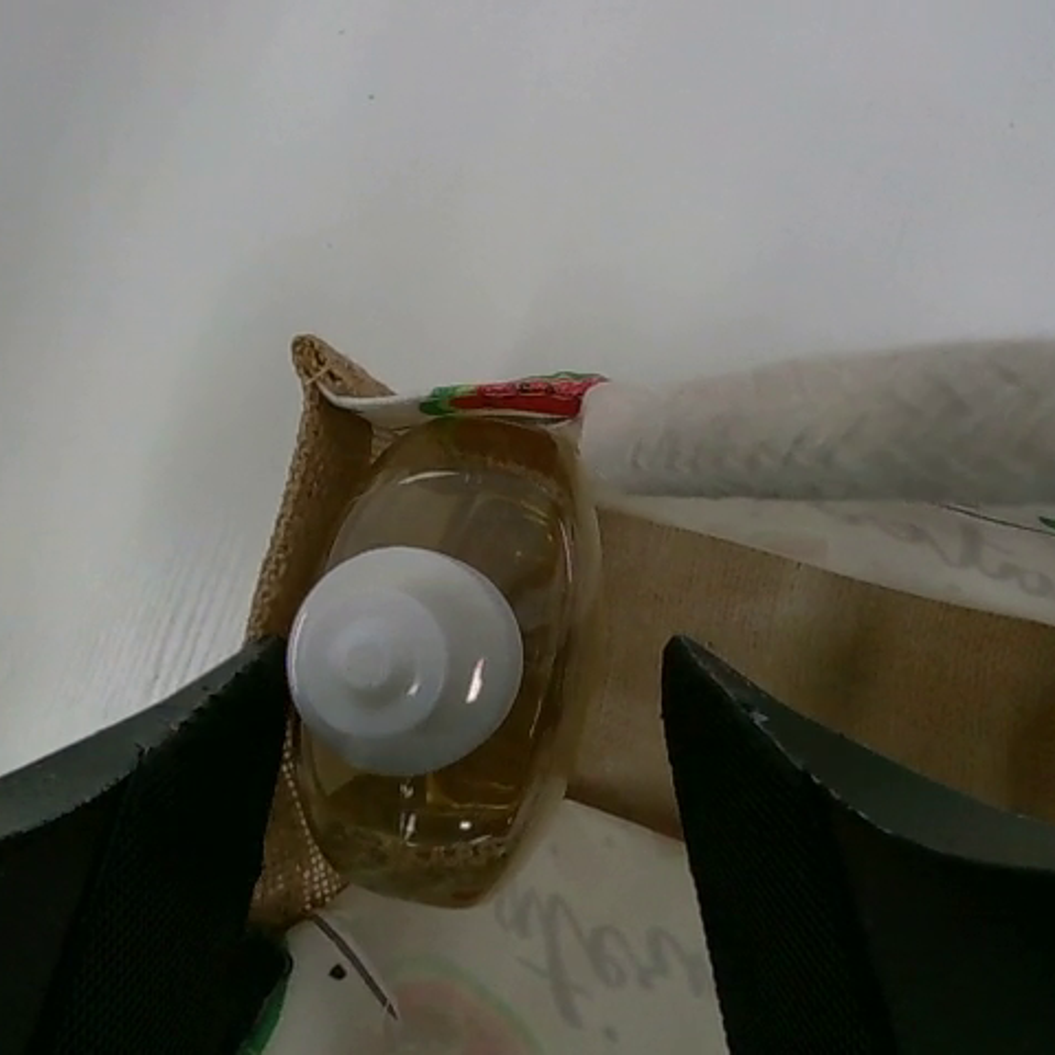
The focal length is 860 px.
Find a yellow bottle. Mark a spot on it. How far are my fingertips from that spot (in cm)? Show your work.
Where the fingertips would meet: at (472, 652), depth ≈ 14.9 cm
Yellow bottle: at (438, 642), depth ≈ 10.8 cm
Forward = object depth - fingertip depth = 10.8 - 14.9 = -4.1 cm
Right of the fingertips ≈ -0.3 cm
Down from the fingertips ≈ -0.7 cm
Straight-line distance = √(forward² + right² + down²) = √((-4.1)² + (-0.3)² + (-0.7)²) = 4.2 cm
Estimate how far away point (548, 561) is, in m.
0.141
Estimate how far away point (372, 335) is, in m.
0.310
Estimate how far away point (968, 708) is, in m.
0.257
